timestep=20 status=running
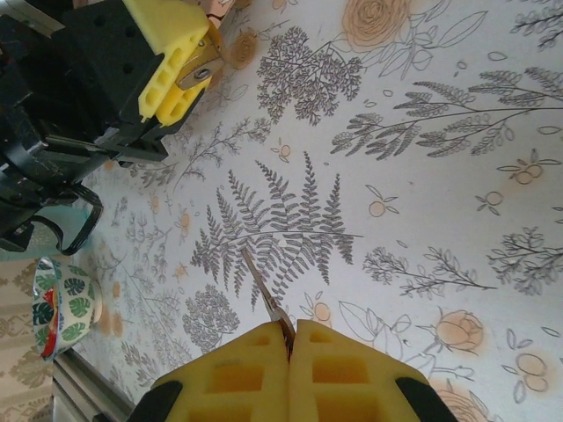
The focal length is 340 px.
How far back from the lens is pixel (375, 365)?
I'd estimate 0.068 m.
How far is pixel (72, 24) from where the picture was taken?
0.169 m or so.
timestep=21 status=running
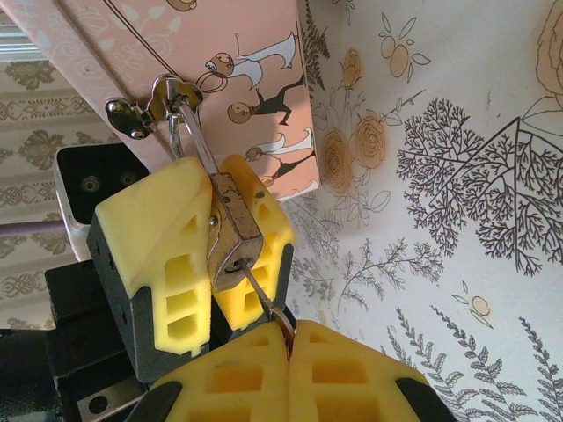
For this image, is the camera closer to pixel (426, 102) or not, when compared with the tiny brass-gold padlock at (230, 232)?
nope
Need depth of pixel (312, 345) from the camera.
About 0.077 m.
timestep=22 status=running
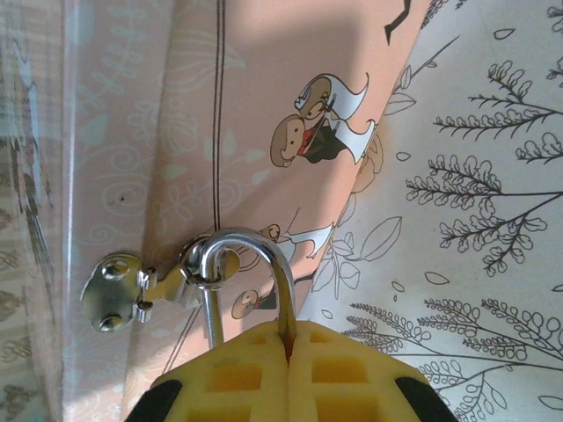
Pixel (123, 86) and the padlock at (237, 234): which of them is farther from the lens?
the padlock at (237, 234)
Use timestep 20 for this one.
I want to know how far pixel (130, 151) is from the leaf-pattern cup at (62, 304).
I'd say 0.255 m.
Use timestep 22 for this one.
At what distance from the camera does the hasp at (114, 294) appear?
Maybe 0.074 m.
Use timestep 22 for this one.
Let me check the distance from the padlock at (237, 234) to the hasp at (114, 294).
About 0.030 m.
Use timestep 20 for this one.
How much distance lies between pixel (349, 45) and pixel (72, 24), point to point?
Around 0.142 m.
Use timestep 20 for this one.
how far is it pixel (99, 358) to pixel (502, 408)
Roughly 0.442 m.
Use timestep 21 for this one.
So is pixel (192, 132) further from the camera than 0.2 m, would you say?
nope
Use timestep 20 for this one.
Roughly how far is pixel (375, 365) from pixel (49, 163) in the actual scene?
My estimate is 0.193 m.
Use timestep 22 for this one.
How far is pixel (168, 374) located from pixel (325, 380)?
The distance is about 0.032 m.
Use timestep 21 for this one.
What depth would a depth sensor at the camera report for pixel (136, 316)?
The depth is 0.098 m.
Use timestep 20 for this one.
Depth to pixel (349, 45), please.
Looks like 0.187 m.
